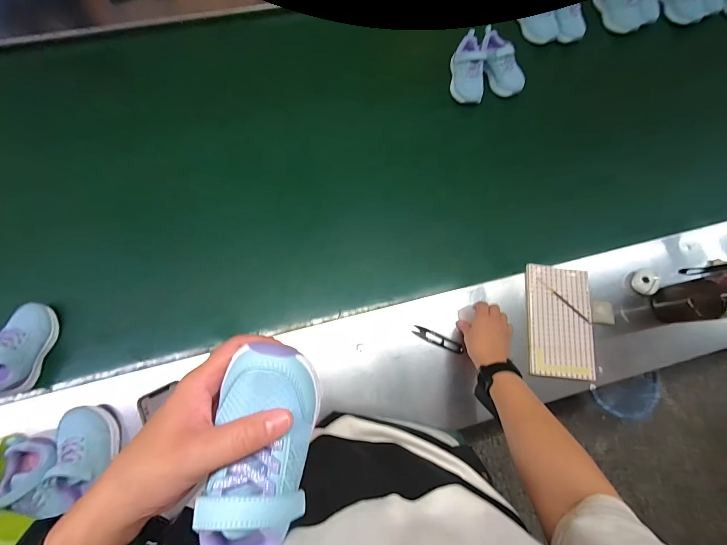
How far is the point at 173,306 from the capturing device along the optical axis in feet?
2.474

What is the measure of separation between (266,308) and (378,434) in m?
0.591

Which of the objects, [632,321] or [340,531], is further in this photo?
[632,321]

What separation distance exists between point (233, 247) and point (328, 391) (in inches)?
17.10

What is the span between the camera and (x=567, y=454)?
1.136ft

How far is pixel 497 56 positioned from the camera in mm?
769

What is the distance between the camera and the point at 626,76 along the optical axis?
0.858 meters

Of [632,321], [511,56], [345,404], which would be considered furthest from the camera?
[511,56]

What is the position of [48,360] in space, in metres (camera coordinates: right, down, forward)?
(-0.582, 0.162, 0.614)

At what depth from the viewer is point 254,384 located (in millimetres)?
208

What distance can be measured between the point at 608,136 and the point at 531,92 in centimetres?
20.9

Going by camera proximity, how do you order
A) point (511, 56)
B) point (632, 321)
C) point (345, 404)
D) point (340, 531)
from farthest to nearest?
point (511, 56)
point (632, 321)
point (345, 404)
point (340, 531)

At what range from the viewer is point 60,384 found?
62.5cm

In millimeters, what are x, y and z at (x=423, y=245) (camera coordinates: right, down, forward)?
(157, -70, 874)

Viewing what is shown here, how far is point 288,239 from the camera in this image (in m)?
0.879

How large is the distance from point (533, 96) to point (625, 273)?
46.9cm

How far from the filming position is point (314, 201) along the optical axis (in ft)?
2.915

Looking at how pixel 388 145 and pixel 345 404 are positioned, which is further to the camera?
pixel 388 145

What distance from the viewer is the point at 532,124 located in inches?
30.97

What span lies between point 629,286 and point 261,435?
2.560 feet

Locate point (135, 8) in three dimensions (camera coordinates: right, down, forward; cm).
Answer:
(-56.8, -65.7, 82.6)

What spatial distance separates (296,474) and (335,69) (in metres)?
0.888
